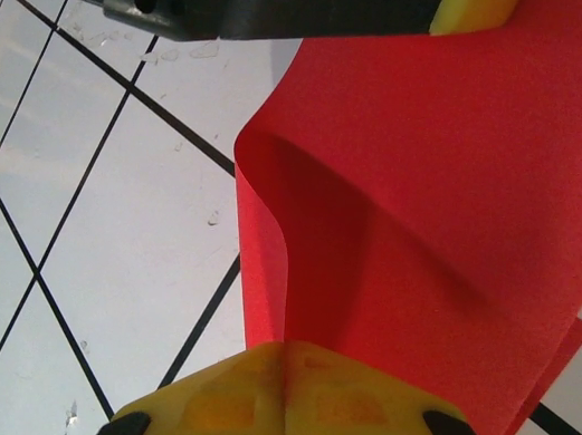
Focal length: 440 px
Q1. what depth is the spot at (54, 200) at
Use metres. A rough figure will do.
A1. About 0.21m

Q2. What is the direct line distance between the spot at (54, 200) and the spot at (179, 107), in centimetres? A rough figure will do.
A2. About 9cm

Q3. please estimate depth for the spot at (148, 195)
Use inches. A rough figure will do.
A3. About 7in

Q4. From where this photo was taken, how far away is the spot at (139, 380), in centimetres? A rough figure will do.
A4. About 15cm

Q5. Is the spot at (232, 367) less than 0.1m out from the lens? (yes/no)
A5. Yes

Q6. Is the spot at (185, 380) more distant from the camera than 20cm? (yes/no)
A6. No

